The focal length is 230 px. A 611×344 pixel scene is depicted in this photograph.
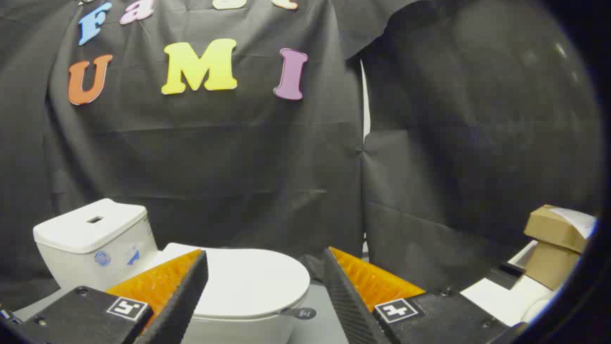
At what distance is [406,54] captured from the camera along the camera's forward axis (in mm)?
683

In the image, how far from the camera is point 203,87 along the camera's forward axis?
3.125 ft

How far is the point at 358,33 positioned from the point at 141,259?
1.34 metres

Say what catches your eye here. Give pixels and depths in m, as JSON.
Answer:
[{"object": "black cloth wall", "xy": [208, 175], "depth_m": 1.062}, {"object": "small white toilet", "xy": [208, 324], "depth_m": 0.360}, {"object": "tank", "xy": [94, 246], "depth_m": 0.301}]

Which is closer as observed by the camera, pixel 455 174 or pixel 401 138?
pixel 455 174

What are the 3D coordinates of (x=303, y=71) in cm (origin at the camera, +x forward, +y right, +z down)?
(109.5, 0.3, -60.6)

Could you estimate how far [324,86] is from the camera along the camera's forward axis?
1.12m

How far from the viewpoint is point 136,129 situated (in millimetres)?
880

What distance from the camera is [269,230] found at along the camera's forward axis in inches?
48.55

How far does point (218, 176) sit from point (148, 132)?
447mm

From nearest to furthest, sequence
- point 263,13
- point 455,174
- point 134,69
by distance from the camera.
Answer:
point 455,174, point 134,69, point 263,13

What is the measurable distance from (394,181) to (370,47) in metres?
0.72

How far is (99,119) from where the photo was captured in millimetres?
780

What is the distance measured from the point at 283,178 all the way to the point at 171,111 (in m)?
0.70

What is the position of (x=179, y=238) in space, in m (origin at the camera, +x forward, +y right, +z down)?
(1.083, -0.684, 0.441)

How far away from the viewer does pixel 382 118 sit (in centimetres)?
99.2

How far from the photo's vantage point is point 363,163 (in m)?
1.15

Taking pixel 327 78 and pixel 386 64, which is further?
pixel 327 78
